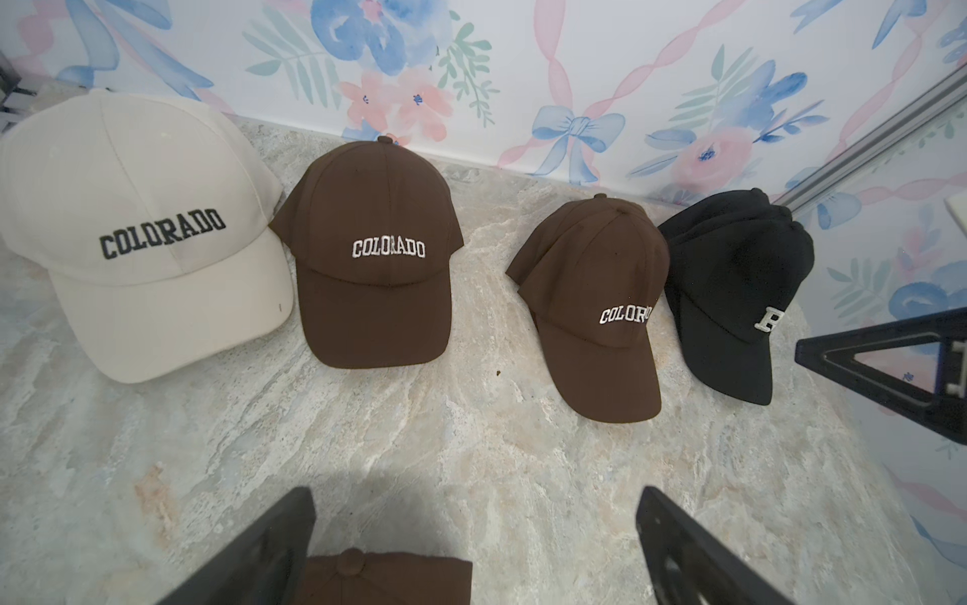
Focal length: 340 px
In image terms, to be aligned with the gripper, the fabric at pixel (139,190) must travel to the right.
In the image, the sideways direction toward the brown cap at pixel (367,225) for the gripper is left.
